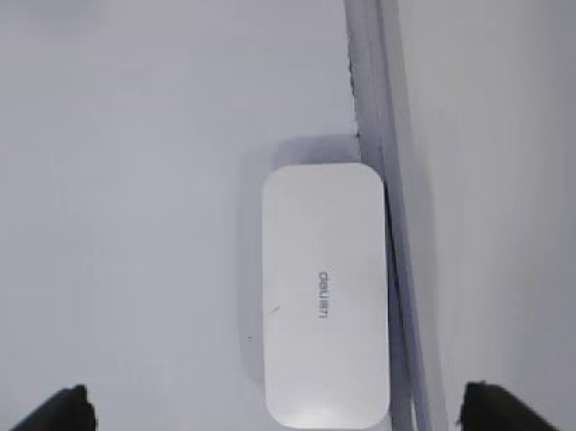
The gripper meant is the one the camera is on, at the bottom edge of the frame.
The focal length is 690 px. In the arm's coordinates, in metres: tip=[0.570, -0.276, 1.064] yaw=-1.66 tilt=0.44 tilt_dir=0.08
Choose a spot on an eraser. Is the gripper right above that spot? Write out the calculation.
Eraser: pixel (323, 296)
Going straight down, the gripper lands at: (303, 338)
Gap right in the picture ≈ 0.011 m
Gap up in the picture ≈ 0.021 m
Picture right, in the arm's axes = (cos(yaw), sin(yaw)) = (cos(-1.66), sin(-1.66)) = (-0.089, -0.996)
Picture up, in the arm's axes = (-sin(yaw), cos(yaw)) = (0.996, -0.089)
Move = gap right × picture right + gap up × picture up = 0.011 × (-0.089, -0.996) + 0.021 × (0.996, -0.089) = (0.020, -0.013) m
Goal = tip + move = (0.570, -0.276) + (0.020, -0.013) = (0.590, -0.289) m
Distance to move = √(0.020² + (-0.013)²) = 0.024 m
Lined up (within 0.02 m)? 0.024 ≥ 0.02, so no
